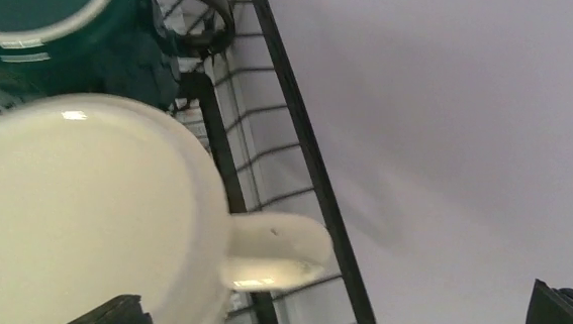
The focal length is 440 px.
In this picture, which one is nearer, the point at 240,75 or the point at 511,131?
the point at 511,131

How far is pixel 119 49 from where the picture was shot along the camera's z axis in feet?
0.599

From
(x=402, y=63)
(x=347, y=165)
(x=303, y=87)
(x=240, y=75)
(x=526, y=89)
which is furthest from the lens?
(x=240, y=75)

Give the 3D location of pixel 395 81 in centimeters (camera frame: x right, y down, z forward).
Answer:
(6.9, -5.1, 26.8)

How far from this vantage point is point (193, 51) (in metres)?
0.249

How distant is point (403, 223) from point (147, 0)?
7.58 inches

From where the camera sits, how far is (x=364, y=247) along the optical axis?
1.057 feet

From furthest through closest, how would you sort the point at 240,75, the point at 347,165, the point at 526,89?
the point at 240,75, the point at 347,165, the point at 526,89

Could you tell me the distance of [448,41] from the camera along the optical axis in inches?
8.76

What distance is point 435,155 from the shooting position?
240mm

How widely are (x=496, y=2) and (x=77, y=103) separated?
0.180m

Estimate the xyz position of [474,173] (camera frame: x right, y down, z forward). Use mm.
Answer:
(97, 6, 214)

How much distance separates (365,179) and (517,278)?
0.135 metres

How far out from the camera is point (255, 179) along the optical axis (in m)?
0.493

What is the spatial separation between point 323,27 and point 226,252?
24.8 centimetres

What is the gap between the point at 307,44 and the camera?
379 millimetres

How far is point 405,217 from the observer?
272 mm

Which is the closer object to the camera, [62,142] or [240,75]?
[62,142]

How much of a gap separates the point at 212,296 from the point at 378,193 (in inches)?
7.02

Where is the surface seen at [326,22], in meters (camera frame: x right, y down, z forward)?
(0.033, -0.110, 0.342)

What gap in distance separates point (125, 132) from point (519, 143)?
16.4cm

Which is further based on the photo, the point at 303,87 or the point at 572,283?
the point at 303,87

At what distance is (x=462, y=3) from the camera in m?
0.210
